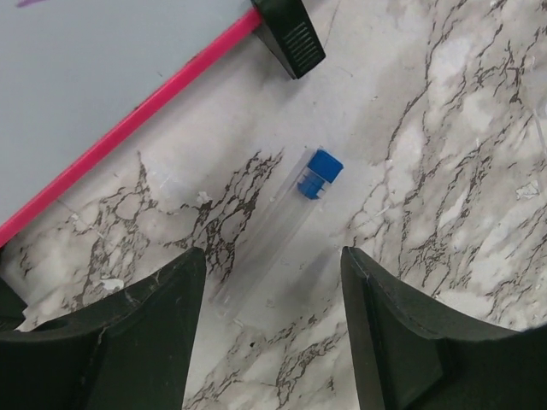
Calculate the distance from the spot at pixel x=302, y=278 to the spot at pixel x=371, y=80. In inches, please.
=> Approximately 3.6 inches.
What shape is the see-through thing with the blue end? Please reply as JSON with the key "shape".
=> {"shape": "cylinder"}
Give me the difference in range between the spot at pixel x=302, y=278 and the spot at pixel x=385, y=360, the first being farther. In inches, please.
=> Approximately 3.3 inches.
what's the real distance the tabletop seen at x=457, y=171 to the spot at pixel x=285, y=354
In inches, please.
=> Approximately 4.6 inches.
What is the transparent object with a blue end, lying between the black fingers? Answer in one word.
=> Tube
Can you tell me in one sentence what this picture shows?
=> A clear tube with a blue cap lies on a marble-patterned surface between two black gripper fingers, with a pale grey panel edged in pinkish red at the upper left.
